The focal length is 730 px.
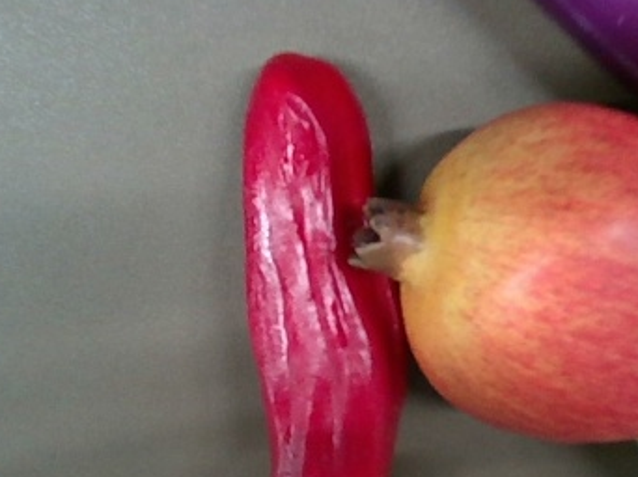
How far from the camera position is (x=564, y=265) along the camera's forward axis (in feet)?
0.416

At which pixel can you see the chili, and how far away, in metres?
(318, 347), 0.166 metres

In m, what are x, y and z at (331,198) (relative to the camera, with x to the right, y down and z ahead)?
(0.003, -0.009, 0.164)

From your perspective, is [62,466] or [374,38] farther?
[62,466]

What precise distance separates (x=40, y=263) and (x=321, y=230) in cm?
8.3

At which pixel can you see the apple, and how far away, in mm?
(579,272), 126 mm

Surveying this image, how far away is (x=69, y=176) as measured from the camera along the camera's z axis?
7.67 inches

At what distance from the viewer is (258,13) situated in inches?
7.24

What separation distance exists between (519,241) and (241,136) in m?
0.087

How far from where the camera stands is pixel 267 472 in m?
0.212

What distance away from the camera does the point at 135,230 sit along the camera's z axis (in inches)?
7.78

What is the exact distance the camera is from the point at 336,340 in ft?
0.543

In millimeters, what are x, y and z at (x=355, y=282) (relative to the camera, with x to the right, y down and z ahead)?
(9, 10, 165)

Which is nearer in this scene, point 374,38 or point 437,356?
point 437,356

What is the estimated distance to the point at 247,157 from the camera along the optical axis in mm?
171

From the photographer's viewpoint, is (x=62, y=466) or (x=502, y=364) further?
(x=62, y=466)

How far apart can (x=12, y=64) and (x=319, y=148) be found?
81 mm

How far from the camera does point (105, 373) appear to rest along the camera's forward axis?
0.680 ft

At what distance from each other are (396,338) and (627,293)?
59mm
